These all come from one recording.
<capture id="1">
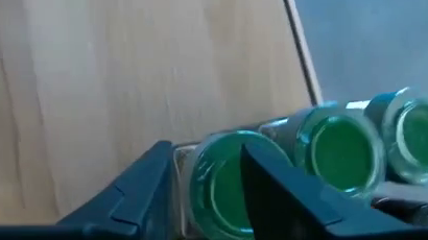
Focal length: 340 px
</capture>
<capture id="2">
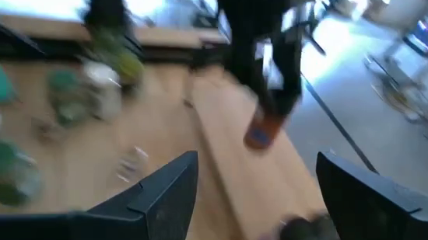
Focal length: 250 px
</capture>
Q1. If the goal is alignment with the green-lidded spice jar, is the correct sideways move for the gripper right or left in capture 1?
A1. Right.

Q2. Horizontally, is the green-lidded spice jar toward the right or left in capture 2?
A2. Left.

